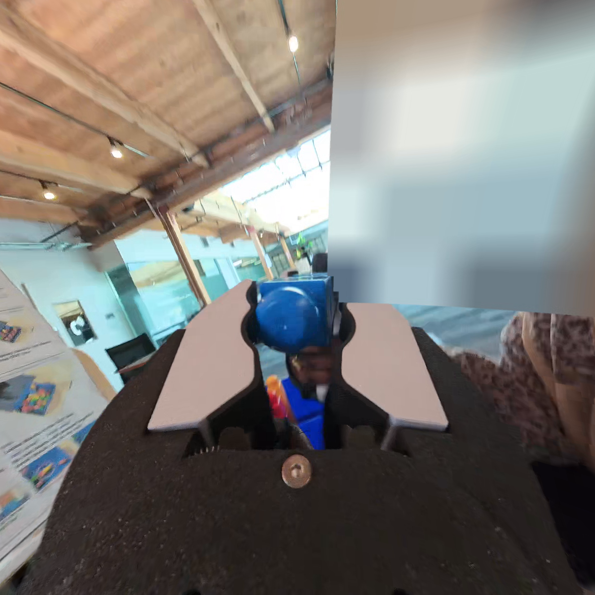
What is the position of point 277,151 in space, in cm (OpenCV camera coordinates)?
(-32.6, -241.7, 413.9)

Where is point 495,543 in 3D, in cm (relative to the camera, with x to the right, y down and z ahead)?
(3.2, 4.0, 4.1)

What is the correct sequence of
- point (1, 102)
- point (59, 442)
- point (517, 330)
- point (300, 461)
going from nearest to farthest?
point (300, 461)
point (517, 330)
point (59, 442)
point (1, 102)

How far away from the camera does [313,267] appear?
0.342m

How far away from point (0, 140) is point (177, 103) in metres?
1.817

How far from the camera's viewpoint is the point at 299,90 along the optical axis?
12.126 ft

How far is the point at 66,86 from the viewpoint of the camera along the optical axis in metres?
2.396

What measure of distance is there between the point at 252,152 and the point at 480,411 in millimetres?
4849

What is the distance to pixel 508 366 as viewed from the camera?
1.104 feet

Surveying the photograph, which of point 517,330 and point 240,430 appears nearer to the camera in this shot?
point 240,430

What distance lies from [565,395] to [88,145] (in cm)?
462.9

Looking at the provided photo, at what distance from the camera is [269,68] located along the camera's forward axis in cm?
312.2

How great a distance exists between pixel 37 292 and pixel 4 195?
145.6 cm

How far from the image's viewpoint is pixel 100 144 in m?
3.259

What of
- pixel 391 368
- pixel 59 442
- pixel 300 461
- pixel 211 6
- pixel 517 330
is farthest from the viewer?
pixel 211 6

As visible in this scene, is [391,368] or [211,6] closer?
[391,368]

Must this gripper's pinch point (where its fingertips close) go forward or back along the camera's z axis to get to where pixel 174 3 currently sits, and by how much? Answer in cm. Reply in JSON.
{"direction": "forward", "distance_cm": 195.4}

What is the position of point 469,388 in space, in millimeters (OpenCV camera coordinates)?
(48, 25, 70)

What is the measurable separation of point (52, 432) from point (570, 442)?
26.43 inches

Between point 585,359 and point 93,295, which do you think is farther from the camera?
point 93,295

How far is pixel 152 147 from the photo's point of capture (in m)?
3.685

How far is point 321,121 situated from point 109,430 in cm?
477.0

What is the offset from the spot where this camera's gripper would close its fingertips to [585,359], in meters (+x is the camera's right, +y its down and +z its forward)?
(0.299, 0.073, 0.115)

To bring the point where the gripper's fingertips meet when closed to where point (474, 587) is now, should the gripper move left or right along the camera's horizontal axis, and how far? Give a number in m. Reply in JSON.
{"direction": "right", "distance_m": 0.026}

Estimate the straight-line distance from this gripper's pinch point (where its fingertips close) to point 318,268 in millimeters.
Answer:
198

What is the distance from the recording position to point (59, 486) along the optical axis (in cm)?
34.0

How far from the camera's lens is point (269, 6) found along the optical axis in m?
2.429
